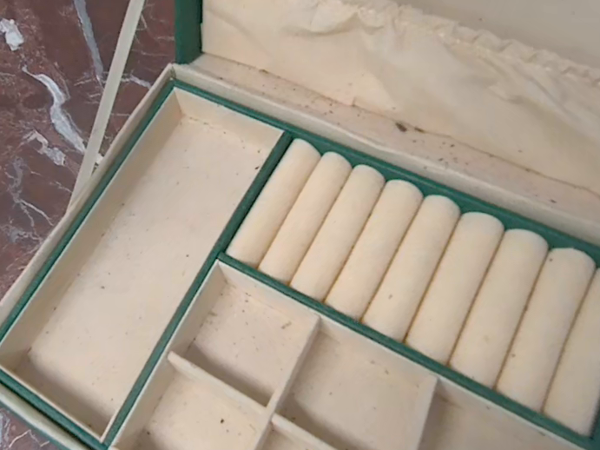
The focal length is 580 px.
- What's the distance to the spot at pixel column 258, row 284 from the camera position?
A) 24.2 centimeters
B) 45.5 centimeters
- A
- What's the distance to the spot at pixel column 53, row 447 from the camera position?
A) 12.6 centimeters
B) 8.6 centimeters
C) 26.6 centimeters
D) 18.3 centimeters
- C
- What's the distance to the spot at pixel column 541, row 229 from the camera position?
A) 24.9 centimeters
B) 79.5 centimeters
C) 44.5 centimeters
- A
